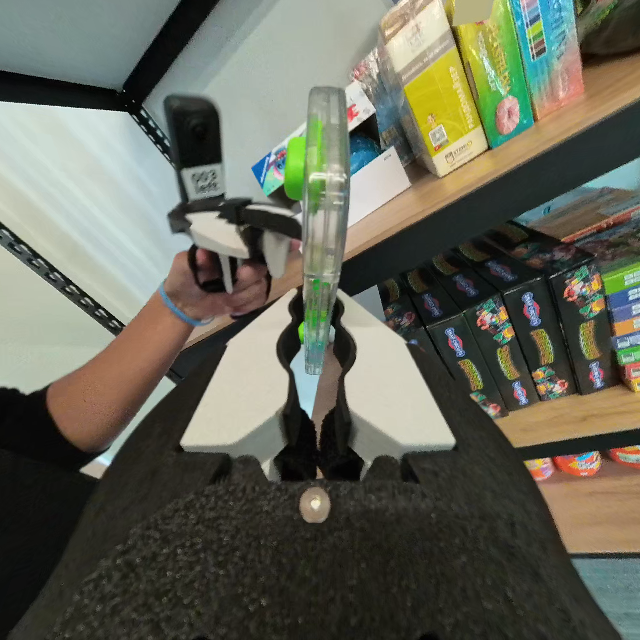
The spot at (x=18, y=324) — depth?
1) 1010 mm
2) 485 mm
1
Please tell me the depth of the spot at (x=280, y=34) as seen from the camera.
1) 2281 mm
2) 1032 mm
3) 694 mm
4) 1534 mm
3
delta depth the spot at (x=53, y=93) vs the spot at (x=283, y=403)?
1) 550 mm
2) 280 mm
3) 1080 mm
1
is the spot at (x=227, y=289) behind the spot at (x=61, y=14) depth-wise
1) Yes
2) No
2
